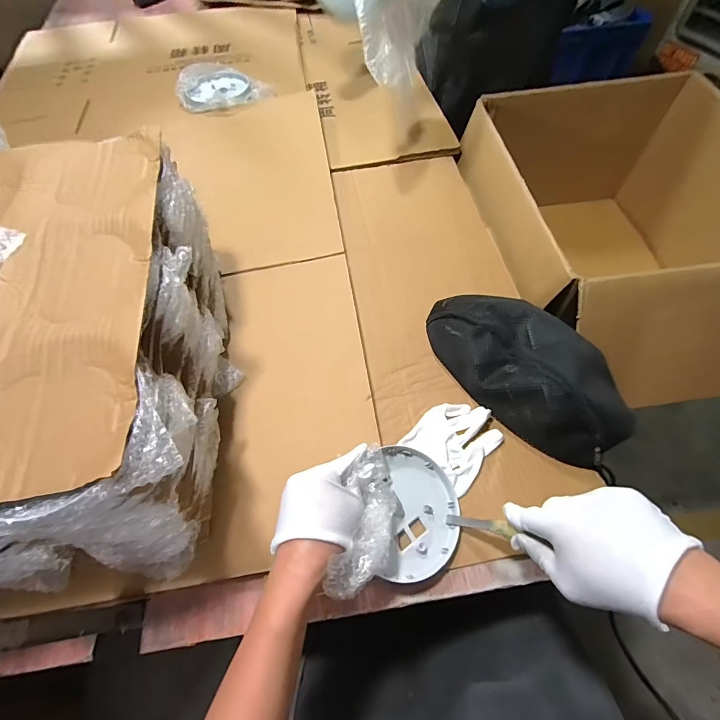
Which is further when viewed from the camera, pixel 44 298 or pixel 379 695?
pixel 379 695

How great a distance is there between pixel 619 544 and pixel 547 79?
0.956m

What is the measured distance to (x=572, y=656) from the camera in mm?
445

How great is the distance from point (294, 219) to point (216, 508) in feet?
1.526

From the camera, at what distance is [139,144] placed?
0.433 m

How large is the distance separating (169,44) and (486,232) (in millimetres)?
939

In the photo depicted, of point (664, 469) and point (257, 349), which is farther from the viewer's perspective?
point (664, 469)

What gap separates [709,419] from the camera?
3.720 ft

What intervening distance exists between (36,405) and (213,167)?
56.7cm

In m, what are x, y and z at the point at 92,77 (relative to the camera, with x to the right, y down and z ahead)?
(-0.620, -0.654, 0.894)

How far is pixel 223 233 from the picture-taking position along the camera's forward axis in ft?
2.073

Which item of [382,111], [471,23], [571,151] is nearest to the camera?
[471,23]

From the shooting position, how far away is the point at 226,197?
672mm

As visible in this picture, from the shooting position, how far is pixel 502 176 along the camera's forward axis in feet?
2.162

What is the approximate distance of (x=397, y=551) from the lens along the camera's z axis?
1.354 ft

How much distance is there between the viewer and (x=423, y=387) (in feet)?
1.707

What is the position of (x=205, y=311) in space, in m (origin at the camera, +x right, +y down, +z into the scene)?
(-0.189, -0.059, 0.470)

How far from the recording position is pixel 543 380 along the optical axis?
45.0cm

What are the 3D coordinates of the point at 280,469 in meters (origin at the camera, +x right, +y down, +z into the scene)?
(-0.095, 0.132, 0.462)

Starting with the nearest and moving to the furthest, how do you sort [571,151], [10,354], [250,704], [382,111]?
[250,704], [10,354], [382,111], [571,151]

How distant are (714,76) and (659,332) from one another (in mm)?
1467

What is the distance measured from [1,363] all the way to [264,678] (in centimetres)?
32.0
